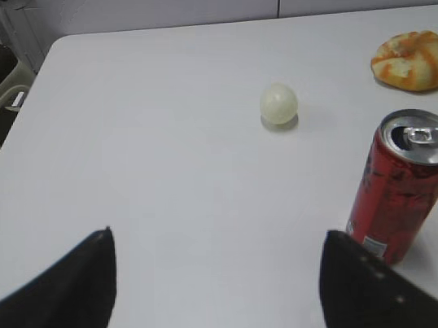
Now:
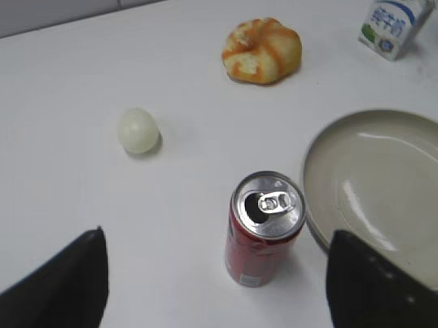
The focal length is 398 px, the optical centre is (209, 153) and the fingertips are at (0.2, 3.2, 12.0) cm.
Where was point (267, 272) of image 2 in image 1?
[398, 235]
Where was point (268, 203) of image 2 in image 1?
[418, 136]
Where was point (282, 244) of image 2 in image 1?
[429, 178]
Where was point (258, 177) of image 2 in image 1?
[409, 116]
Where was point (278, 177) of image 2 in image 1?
[433, 118]
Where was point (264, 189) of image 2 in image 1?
[415, 126]
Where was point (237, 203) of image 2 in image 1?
[383, 131]
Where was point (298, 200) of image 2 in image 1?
out of view
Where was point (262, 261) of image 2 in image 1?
[398, 209]
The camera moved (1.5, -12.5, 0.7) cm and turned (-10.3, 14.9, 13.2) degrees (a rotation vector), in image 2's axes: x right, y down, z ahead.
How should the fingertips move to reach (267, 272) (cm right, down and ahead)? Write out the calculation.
In image 1: (398, 235)
Lens distortion: small
With the camera's turn undone = (398, 235) rotated by (10.3, -14.9, -13.2) degrees = (286, 129)
Shift in y = 129 - 272 = -143 px
Pixels from centre = 129 - 153 = -24 px
Depth = (focal length * move down - pixels from centre * move ahead) / shift = (398 * (-12.5) - (-24) * 0.7) / (-143) = (-4975 - (-16.8)) / (-143) = -4958.2 / (-143) = 34.7 cm
Right of the camera = (x - centre x) * depth / focal length = (267 - 209) * 34.7 / 398 = 5.1 cm
Down from the camera = (y - centre y) * depth / focal length = (272 - 153) * 34.7 / 398 = 10.4 cm
Offset = (right, down, depth) - fingertips = (5.1, 10.4, 34.7) - (0.2, 3.2, 12.0) = (4.9, 7.2, 22.7) cm
Between the fingers? no
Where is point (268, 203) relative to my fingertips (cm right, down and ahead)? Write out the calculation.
In image 1: (418, 136)
Lens distortion: small
With the camera's turn undone = (418, 136) rotated by (10.3, -14.9, -13.2) degrees = (288, 35)
Shift in y = 35 - 203 = -168 px
Pixels from centre = 35 - 153 = -118 px
Depth = (focal length * move down - pixels from centre * move ahead) / shift = (398 * (-12.5) - (-118) * 0.7) / (-168) = (-4975 - (-82.6)) / (-168) = -4892.4 / (-168) = 29.1 cm
Right of the camera = (x - centre x) * depth / focal length = (268 - 209) * 29.1 / 398 = 4.3 cm
Down from the camera = (y - centre y) * depth / focal length = (203 - 153) * 29.1 / 398 = 3.7 cm
Offset = (right, down, depth) - fingertips = (4.3, 3.7, 29.1) - (0.2, 3.2, 12.0) = (4.1, 0.5, 17.1) cm
Between the fingers? no
